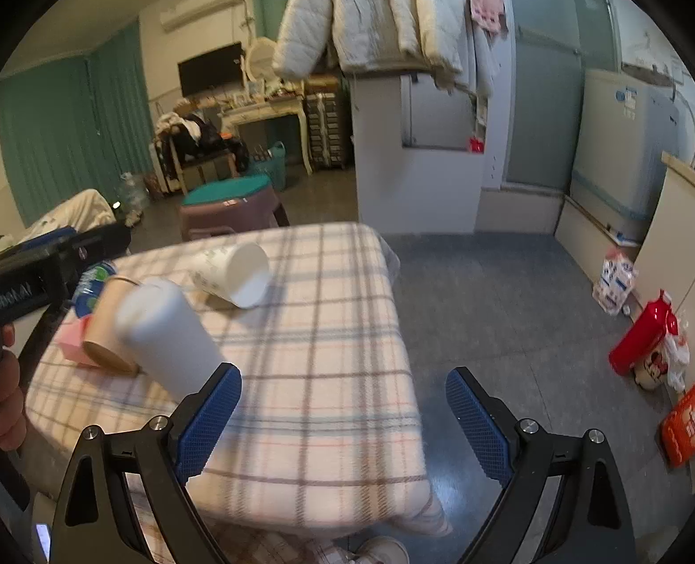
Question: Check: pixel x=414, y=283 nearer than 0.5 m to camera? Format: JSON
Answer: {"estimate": false}

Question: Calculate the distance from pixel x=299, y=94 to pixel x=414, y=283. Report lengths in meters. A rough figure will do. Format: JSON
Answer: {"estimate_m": 1.89}

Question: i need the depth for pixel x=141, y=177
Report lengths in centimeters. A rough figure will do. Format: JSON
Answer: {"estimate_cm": 220}

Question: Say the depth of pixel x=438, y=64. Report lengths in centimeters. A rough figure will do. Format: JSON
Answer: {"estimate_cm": 64}

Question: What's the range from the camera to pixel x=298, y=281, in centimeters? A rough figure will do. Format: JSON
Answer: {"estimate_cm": 33}

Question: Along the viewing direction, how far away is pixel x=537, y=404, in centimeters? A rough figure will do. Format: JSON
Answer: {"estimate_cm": 63}

